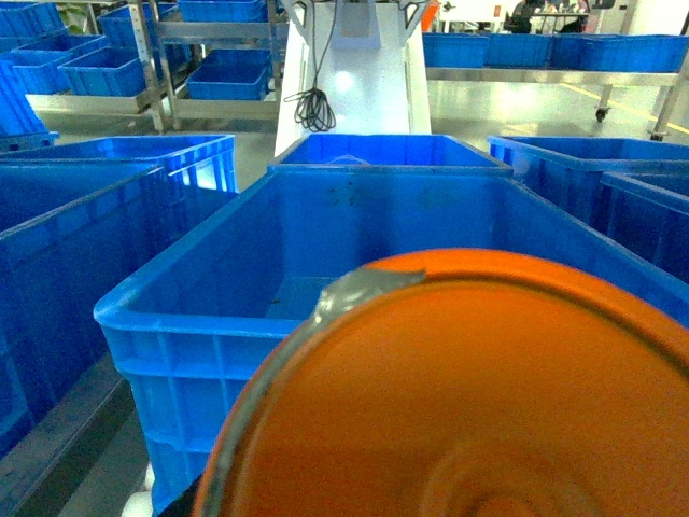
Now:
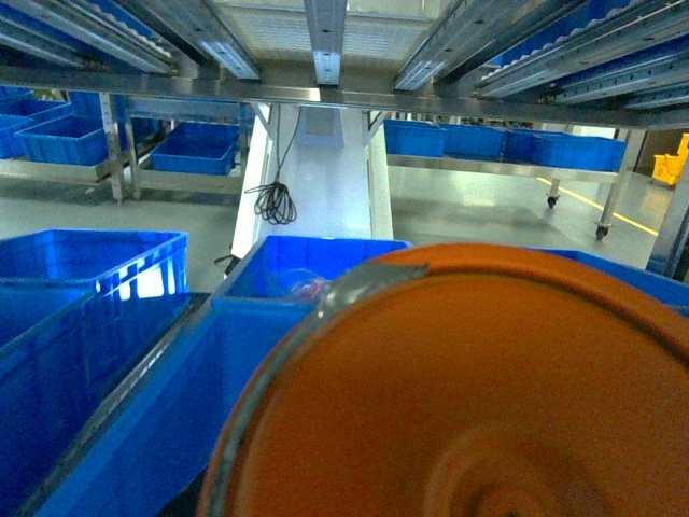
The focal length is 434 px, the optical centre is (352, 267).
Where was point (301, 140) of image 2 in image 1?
[337, 43]
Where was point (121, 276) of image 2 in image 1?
[181, 161]
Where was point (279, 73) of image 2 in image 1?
out of view
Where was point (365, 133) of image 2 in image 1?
[402, 31]
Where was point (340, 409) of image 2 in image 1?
moved
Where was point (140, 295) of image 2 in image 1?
[198, 184]
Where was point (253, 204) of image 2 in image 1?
[293, 112]
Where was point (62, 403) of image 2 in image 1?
[147, 257]
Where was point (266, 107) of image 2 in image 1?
[300, 9]
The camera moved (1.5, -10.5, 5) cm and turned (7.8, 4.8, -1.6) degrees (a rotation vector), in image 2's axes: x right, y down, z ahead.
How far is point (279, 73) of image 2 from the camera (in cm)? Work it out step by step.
Match in image 1: out of view, so can't triangulate
Depth by eye ≈ 83.0 cm
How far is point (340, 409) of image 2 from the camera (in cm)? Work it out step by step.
Match in image 1: it moved, so can't triangulate
Depth by eye ≈ 10.4 cm
